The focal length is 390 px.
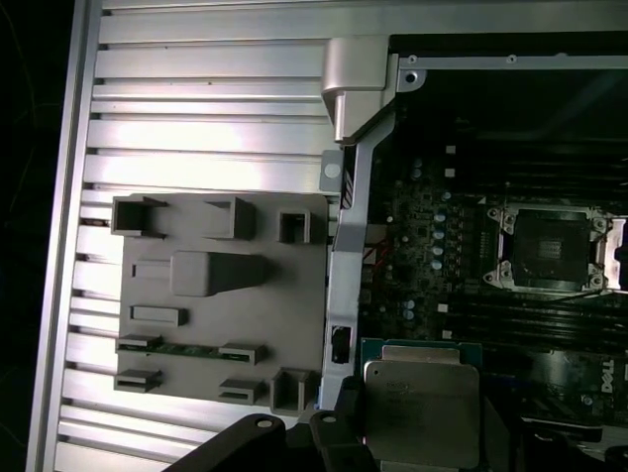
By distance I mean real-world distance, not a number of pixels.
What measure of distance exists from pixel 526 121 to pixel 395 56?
0.14 metres

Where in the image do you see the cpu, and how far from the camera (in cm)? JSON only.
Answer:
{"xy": [423, 411], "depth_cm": 14.6}

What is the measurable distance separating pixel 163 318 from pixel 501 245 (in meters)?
0.31

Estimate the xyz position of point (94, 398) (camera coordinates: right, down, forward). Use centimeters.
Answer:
(-22.3, 16.5, 39.2)

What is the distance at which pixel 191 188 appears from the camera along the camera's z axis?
38.9 centimetres

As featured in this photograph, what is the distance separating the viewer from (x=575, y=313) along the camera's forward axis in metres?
0.31

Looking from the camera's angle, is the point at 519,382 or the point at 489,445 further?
the point at 519,382

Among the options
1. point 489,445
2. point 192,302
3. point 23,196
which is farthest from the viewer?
point 23,196

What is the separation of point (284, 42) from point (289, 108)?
67 mm

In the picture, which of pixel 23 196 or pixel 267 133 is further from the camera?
pixel 23 196

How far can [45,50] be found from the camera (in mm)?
1391

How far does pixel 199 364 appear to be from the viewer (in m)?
0.37

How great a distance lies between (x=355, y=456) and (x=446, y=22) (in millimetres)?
375

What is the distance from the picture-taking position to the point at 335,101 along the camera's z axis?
8.73 inches

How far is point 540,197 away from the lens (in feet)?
1.04

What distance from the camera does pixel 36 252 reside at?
1.35m

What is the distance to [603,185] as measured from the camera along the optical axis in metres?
0.31

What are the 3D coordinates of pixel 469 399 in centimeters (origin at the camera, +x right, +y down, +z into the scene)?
(5.7, 6.0, 14.2)
